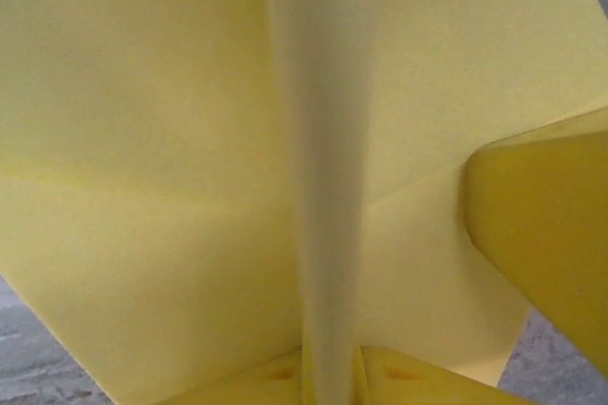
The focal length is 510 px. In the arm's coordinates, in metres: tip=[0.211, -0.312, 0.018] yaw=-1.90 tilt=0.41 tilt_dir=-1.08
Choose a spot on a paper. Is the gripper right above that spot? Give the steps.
Paper: at (98, 118)
Going straight down, the gripper lands at: (338, 375)
Offset right in the picture: about -0.037 m
Offset up in the picture: about 0.047 m
Picture right, in the arm's axes = (cos(yaw), sin(yaw)) = (cos(-1.90), sin(-1.90)) = (-0.323, -0.946)
Picture up, in the arm's axes = (-sin(yaw), cos(yaw)) = (0.946, -0.323)
Move = offset right * picture right + offset up * picture up = -0.037 * (-0.323, -0.946) + 0.047 * (0.946, -0.323) = (0.056, 0.020) m
Target = tip + move = (0.211, -0.312) + (0.056, 0.020) = (0.267, -0.292) m
Length of the move = sqrt(0.056^2 + 0.020^2) = 0.059 m
Lined up (within 0.02 m)? 0.059 >= 0.02, so no
